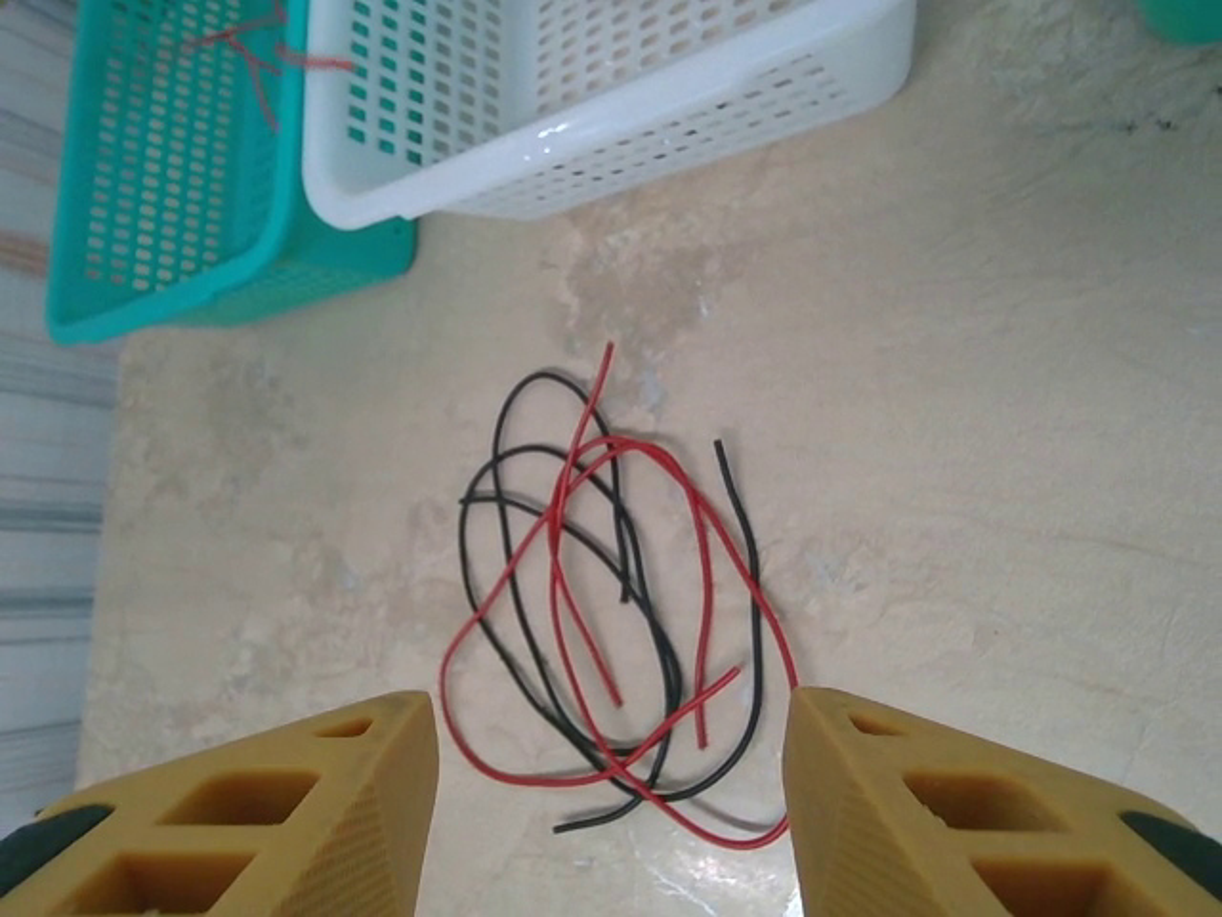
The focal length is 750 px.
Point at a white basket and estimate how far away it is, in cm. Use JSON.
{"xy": [652, 109], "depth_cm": 22.3}
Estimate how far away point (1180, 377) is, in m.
0.227
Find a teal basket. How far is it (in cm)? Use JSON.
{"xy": [188, 224], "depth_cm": 52.8}
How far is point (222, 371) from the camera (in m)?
0.546
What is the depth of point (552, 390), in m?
0.367
